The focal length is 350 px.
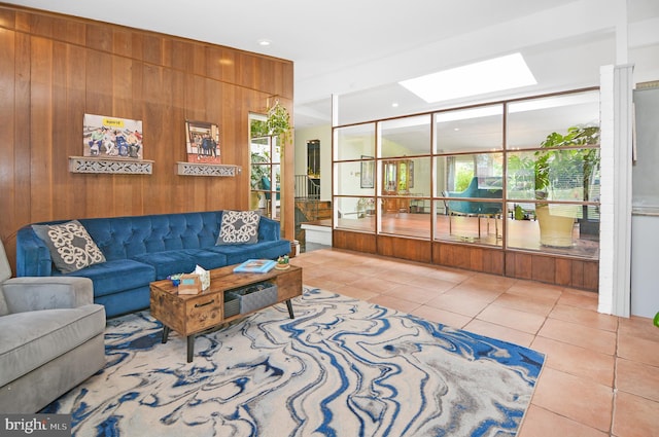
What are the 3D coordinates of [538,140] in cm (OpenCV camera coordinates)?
(264, -99, 446)

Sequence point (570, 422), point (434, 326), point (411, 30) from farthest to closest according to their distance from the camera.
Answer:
point (411, 30), point (434, 326), point (570, 422)

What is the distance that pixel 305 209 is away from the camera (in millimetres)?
8539

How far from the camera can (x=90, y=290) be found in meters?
2.30

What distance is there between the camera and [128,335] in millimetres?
2779

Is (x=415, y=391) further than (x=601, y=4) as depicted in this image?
No

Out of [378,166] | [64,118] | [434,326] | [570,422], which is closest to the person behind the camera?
[570,422]

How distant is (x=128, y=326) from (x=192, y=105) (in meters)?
2.78

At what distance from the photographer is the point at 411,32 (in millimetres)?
4375

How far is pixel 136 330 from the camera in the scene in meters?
2.88

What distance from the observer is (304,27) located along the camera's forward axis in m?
4.21

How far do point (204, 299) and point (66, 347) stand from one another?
77 centimetres

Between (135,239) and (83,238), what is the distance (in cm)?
56

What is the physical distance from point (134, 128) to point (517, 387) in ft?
14.1

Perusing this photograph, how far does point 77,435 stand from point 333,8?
4.06 meters

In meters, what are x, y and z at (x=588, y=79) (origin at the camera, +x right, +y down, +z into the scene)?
(4.12, -2.21, 5.61)

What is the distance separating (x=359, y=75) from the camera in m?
5.63

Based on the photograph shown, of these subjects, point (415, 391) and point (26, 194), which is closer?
point (415, 391)

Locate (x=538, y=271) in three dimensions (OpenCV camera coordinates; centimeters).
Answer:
(257, 66, 434)

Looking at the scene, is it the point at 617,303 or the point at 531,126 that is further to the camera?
the point at 531,126

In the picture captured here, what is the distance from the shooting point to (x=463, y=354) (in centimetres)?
247

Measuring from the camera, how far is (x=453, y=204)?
512 centimetres

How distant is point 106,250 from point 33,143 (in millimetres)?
1189
